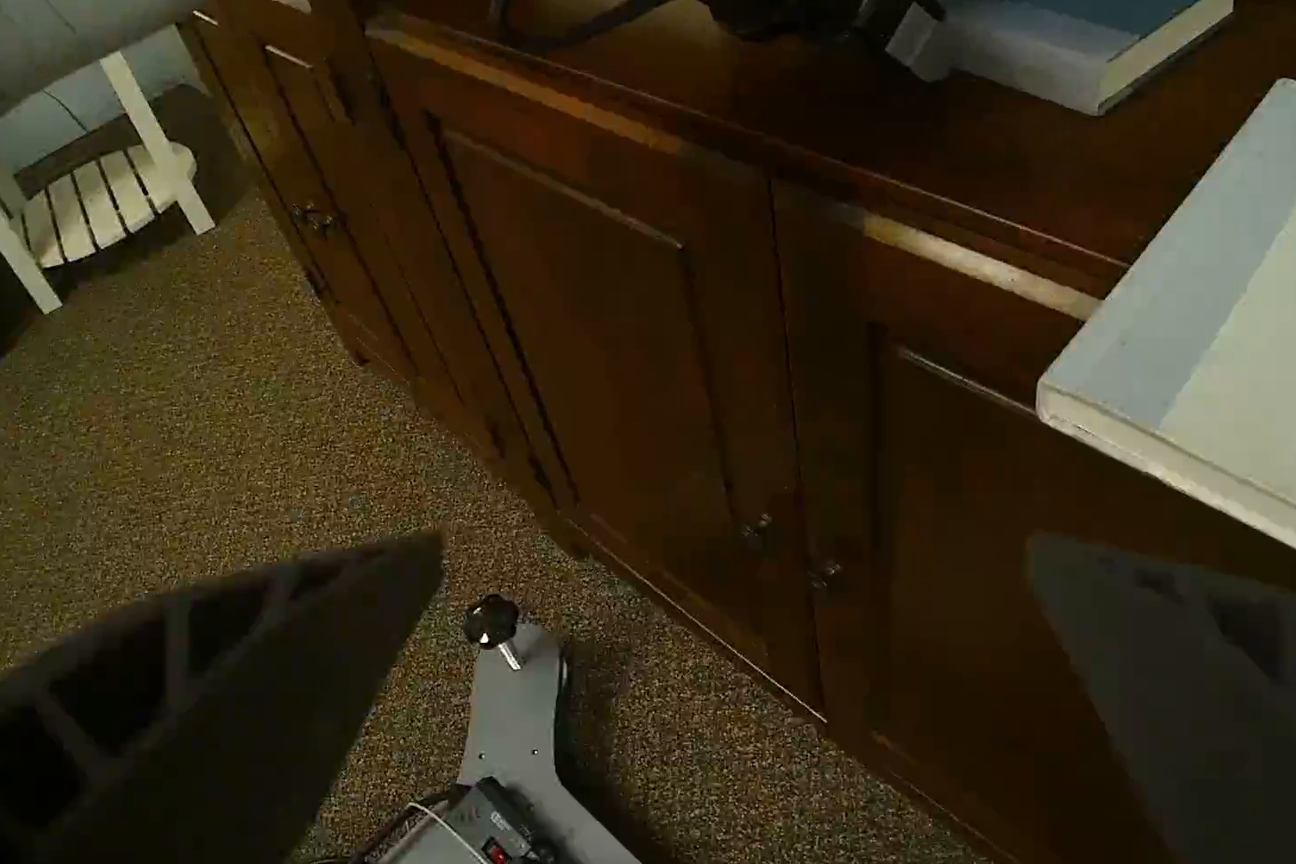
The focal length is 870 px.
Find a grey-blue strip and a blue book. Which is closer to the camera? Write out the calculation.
Grey-blue strip: at (1164, 312), depth ≈ 28.4 cm
Blue book: at (1061, 12), depth ≈ 43.7 cm
Compare the depths: 28.4 < 43.7
Closer: grey-blue strip
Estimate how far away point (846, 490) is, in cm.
54.4
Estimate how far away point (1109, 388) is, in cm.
26.3
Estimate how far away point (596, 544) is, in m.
1.039
